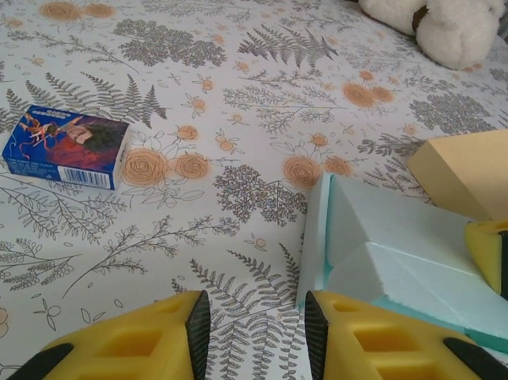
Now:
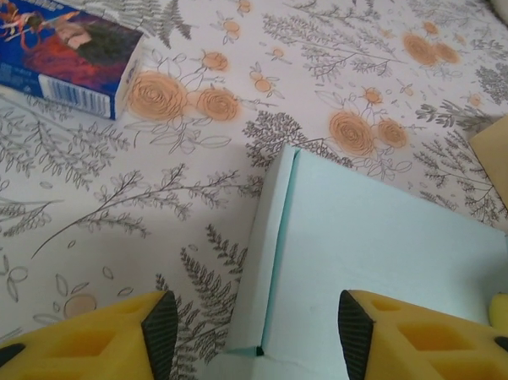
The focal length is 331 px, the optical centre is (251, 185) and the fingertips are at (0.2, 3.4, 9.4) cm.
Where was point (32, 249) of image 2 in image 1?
[62, 292]
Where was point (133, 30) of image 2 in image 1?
[122, 122]
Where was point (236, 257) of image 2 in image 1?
[215, 281]
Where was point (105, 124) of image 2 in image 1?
[107, 194]
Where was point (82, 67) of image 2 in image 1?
[87, 156]
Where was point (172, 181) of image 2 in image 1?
[160, 229]
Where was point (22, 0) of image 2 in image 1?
[42, 115]
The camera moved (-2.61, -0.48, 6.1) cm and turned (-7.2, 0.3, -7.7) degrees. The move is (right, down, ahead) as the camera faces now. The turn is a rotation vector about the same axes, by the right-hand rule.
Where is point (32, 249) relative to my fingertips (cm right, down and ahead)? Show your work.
In image 1: (62, 292)
Lens distortion: small
Corrected for the turn = (62, 292) rotated by (7.2, -0.3, 7.7) degrees = (55, 223)
Shift in y = 223 - 249 = -26 px
Pixels from centre = 223 - 185 = 38 px
Depth = (focal length · move down - pixels from centre · move ahead) / shift = (331 · (-0.48) - 38 · 6.1) / (-26) = (-158.88 - 231.8) / (-26) = -390.68 / (-26) = 15.0 cm
Right of the camera ≈ -10.1 cm
Down from the camera ≈ 3.0 cm
From the fingertips = (right, down, depth) - fingertips = (-10.1, 3.0, 15.0) - (0.2, 3.4, 9.4) = (-10.3, -0.4, 5.6) cm
Between the fingers? no
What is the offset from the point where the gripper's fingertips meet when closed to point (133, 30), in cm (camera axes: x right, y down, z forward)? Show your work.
In image 1: (122, 122)
Lens distortion: small
Corrected for the turn = (122, 122) rotated by (7.2, -0.3, 7.7) degrees = (128, 60)
Shift in y = 60 - 30 = 30 px
Pixels from centre = 60 - 185 = -125 px
Depth = (focal length · move down - pixels from centre · move ahead) / shift = (331 · (-0.48) - (-125) · 6.1) / 30 = (-158.88 - (-762.5)) / 30 = 603.62 / 30 = 20.1 cm
Right of the camera ≈ -7.3 cm
Down from the camera ≈ -9.5 cm
From the fingertips = (right, down, depth) - fingertips = (-7.3, -9.5, 20.1) - (0.2, 3.4, 9.4) = (-7.5, -12.9, 10.7) cm
Between the fingers? no
